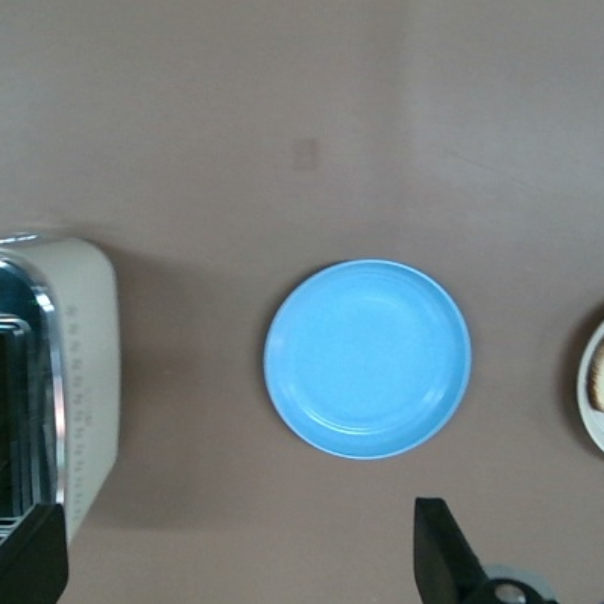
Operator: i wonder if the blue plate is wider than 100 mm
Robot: yep
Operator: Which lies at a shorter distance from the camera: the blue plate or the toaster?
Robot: the toaster
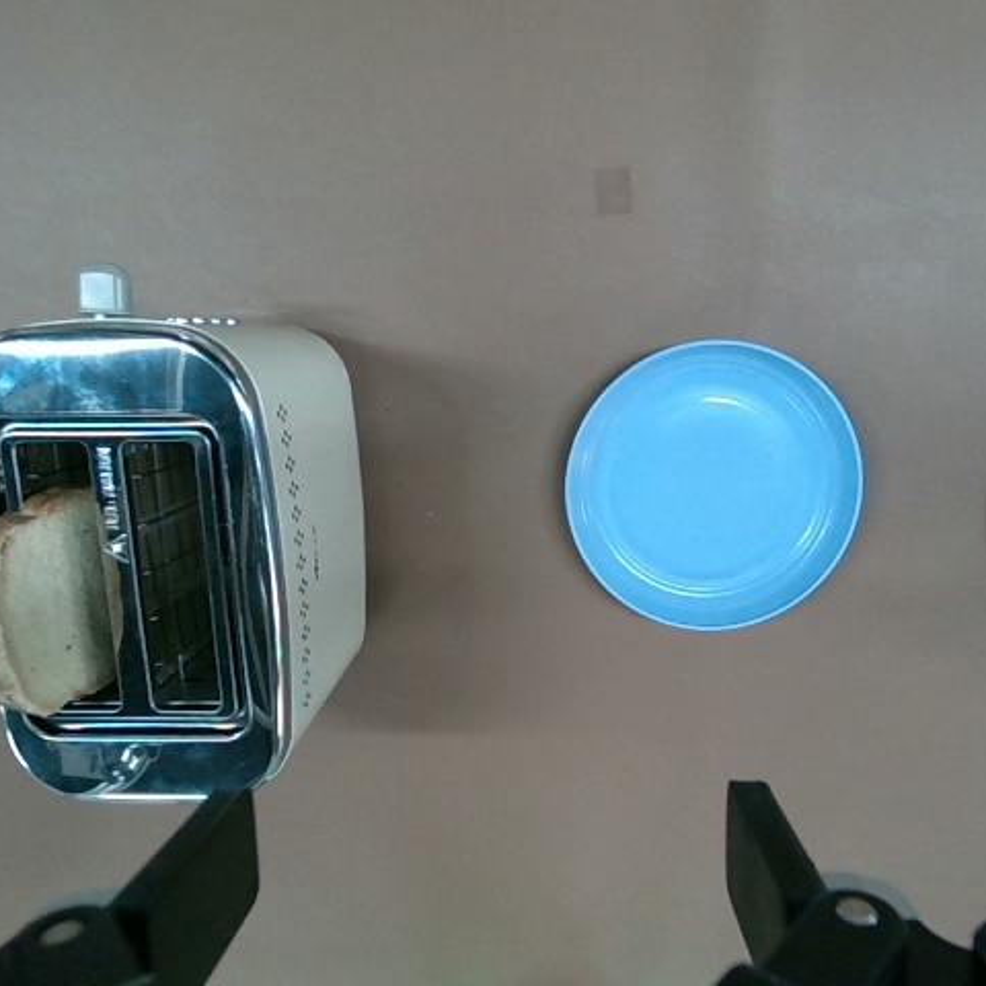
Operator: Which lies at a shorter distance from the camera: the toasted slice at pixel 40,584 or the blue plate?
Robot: the toasted slice
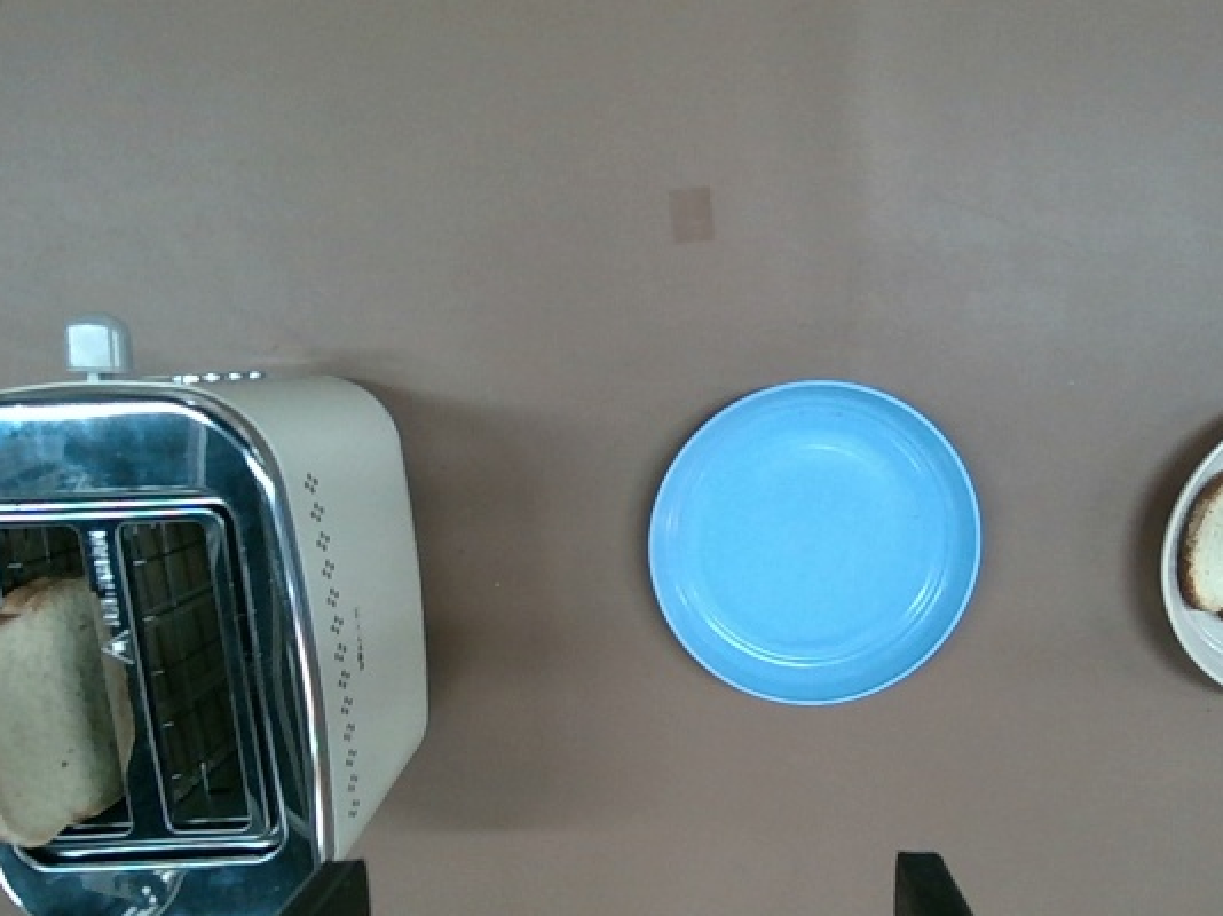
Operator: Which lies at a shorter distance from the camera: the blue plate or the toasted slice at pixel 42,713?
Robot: the toasted slice
